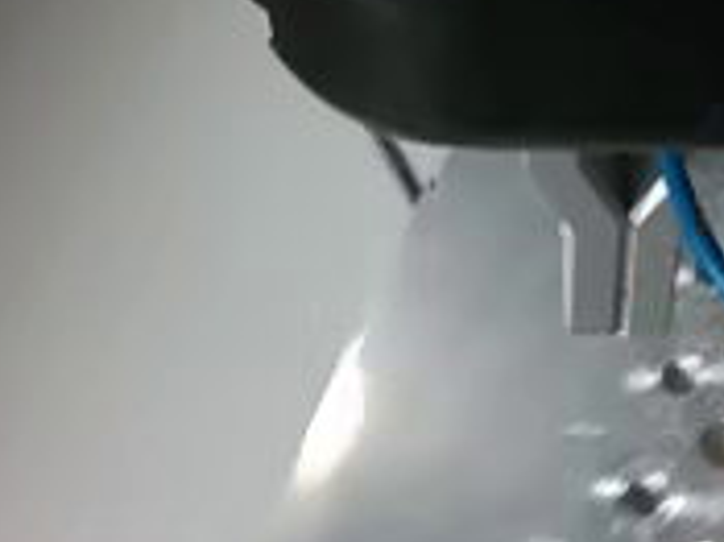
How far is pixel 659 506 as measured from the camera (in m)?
0.177

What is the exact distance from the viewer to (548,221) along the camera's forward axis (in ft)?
0.720

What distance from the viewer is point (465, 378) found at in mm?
207

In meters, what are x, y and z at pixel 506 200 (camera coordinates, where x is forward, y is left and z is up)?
(0.227, -0.026, 0.013)

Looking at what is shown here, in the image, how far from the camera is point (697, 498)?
175 millimetres

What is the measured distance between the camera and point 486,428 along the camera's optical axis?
0.199m

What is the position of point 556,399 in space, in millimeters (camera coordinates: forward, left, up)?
(196, -30, -20)

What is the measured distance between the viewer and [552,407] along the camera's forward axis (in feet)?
0.642

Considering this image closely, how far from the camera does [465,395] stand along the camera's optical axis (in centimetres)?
20.5

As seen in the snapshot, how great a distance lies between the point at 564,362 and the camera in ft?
0.655

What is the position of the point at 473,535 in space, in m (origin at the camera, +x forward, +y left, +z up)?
(0.189, -0.017, -0.040)

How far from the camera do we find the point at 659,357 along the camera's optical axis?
19.2 centimetres
